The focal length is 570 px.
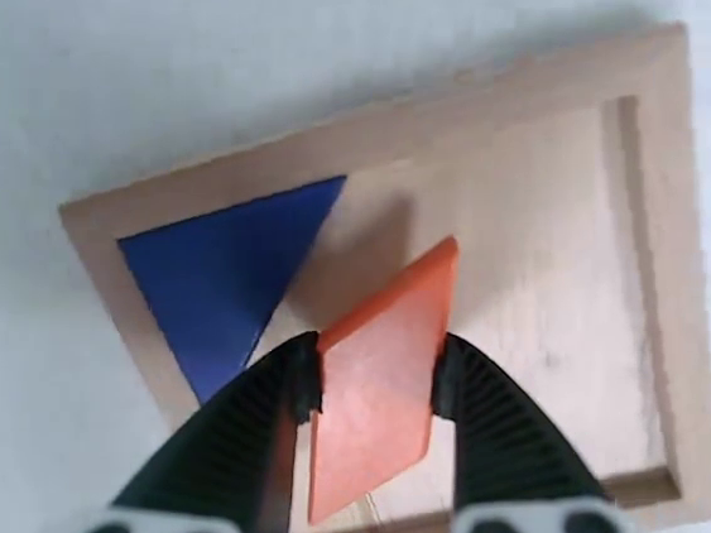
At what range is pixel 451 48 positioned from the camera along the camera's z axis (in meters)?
0.121

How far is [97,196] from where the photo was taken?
0.422 ft

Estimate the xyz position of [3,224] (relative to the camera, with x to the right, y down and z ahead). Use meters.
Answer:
(-0.082, -0.010, 0.135)

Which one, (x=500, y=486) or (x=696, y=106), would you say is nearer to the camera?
(x=500, y=486)

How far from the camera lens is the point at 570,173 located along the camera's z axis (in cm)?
13.3

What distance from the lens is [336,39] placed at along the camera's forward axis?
119 millimetres

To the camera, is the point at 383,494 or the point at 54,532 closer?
the point at 54,532

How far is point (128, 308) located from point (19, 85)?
54mm

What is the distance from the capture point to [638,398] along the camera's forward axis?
0.160 metres

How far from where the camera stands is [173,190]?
0.422 ft

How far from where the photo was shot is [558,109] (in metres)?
0.126

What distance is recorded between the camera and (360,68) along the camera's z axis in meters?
0.122

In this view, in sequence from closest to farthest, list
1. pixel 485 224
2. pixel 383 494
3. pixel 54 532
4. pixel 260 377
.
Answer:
pixel 54 532 < pixel 260 377 < pixel 485 224 < pixel 383 494

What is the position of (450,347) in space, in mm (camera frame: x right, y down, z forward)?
(21, 18, 125)

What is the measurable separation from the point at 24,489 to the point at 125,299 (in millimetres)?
71

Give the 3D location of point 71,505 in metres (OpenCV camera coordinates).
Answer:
(-0.082, 0.069, 0.169)

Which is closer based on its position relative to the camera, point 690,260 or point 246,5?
point 246,5

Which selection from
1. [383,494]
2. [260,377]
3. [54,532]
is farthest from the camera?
[383,494]

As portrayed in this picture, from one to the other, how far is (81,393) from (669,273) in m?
0.154

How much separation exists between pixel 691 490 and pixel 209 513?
15.2cm

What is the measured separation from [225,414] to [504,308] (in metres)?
0.079

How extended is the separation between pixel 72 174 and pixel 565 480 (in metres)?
0.118

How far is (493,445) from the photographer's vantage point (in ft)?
0.304
